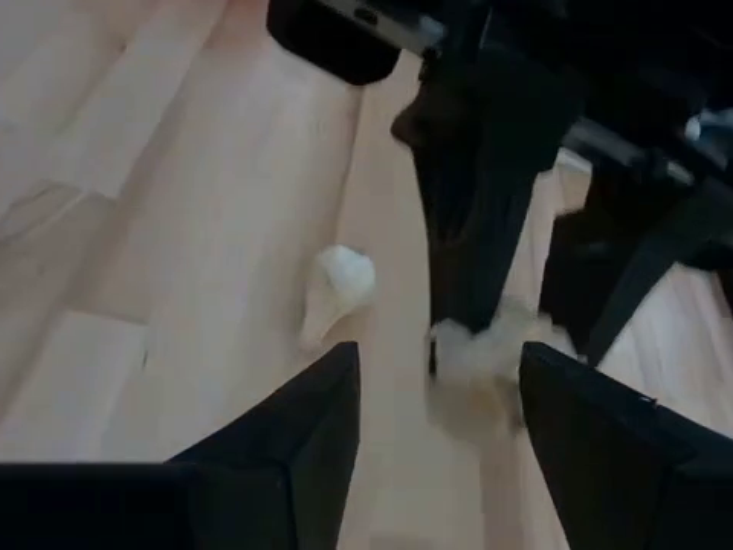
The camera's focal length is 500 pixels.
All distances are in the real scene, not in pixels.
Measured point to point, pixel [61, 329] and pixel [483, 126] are 25 cm apart.
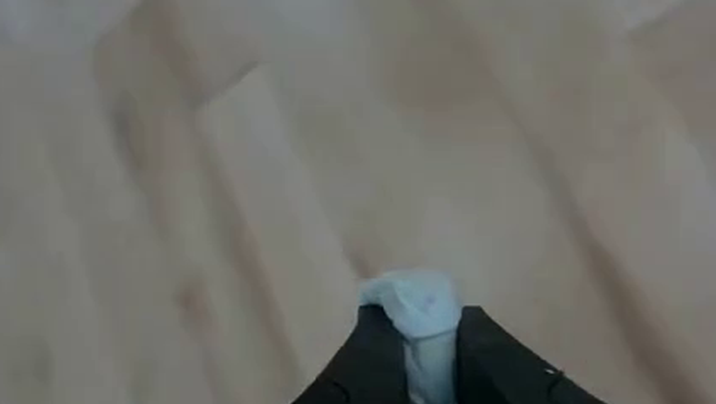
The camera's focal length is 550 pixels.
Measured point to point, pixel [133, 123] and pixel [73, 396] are 15 cm apart.
